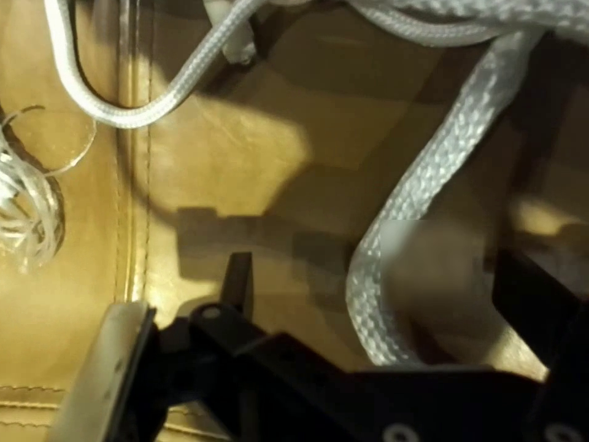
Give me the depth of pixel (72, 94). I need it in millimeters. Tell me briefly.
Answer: Close to 149 mm.
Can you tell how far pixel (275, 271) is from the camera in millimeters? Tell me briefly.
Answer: It's roughly 170 mm from the lens.
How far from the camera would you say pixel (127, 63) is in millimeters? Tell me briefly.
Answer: About 148 mm from the camera.
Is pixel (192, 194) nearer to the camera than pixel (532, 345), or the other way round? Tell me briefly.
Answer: Should be pixel (532, 345).
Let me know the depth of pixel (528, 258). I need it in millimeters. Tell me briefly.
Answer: Depth: 149 mm.
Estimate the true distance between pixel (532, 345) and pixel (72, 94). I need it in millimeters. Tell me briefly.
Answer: Somewhere around 167 mm.
